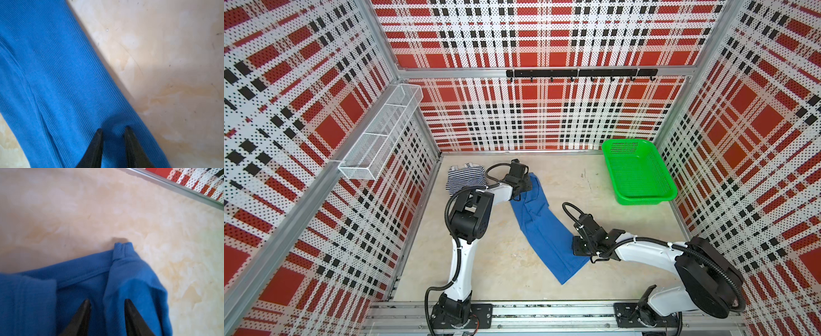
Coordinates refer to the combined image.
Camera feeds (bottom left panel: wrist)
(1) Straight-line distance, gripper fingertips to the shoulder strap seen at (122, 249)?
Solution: The fingertips are 0.063 m from the shoulder strap seen at (122, 249).
